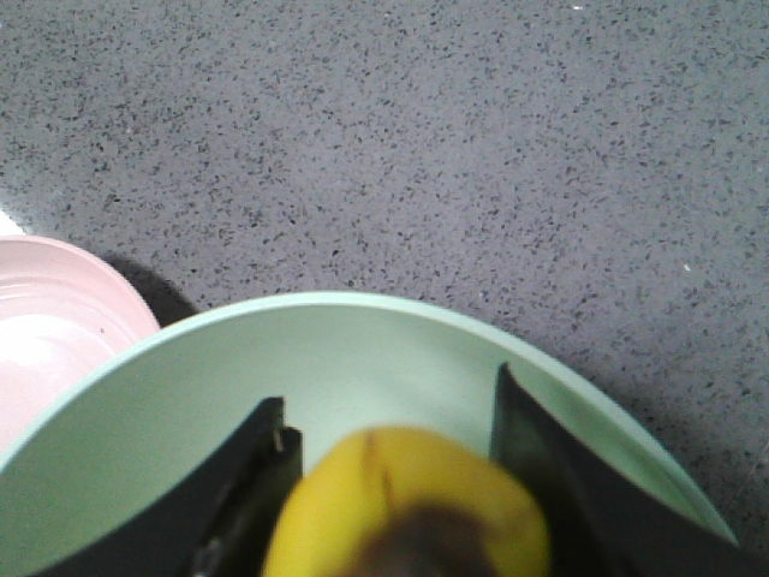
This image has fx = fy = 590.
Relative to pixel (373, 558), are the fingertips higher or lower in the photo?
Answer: higher
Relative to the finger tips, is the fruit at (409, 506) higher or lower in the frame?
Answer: lower
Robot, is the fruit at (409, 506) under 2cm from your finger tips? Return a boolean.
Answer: false
